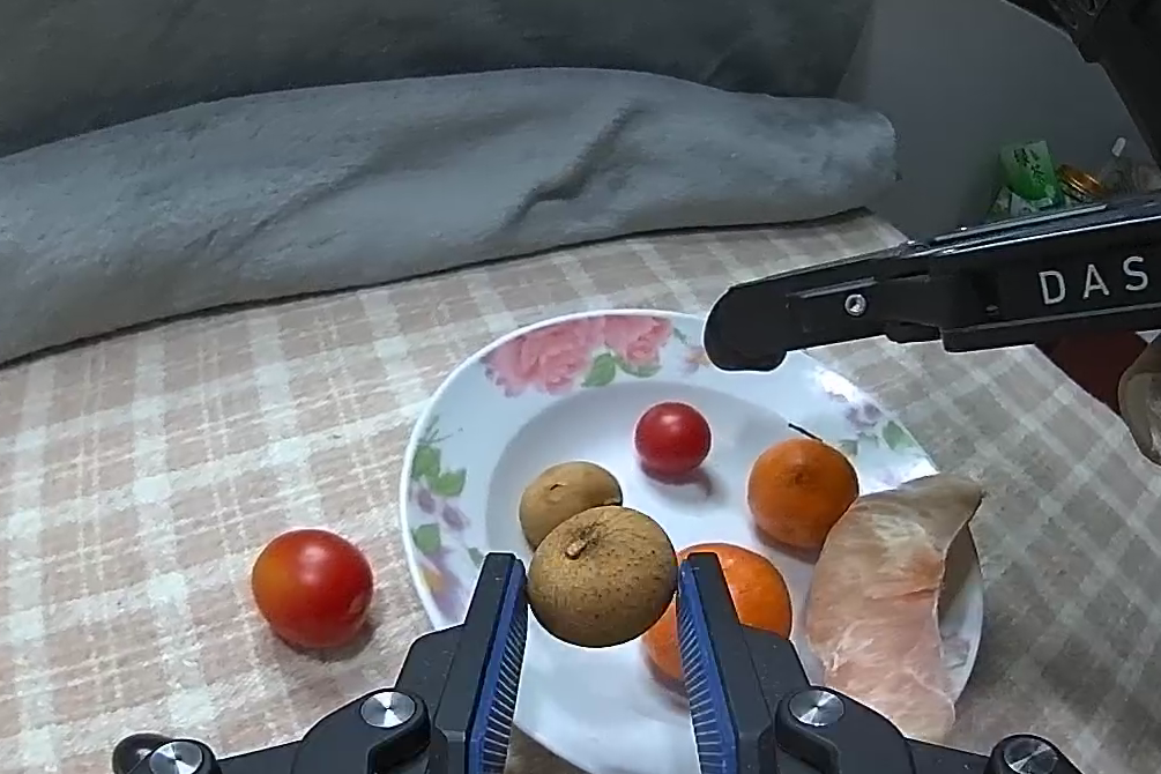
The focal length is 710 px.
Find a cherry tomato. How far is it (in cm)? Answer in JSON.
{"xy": [671, 436], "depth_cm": 23.0}
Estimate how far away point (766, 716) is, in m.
0.078
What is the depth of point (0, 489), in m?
0.173
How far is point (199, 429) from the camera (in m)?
0.217
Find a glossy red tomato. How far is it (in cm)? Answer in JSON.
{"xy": [313, 586], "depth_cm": 16.1}
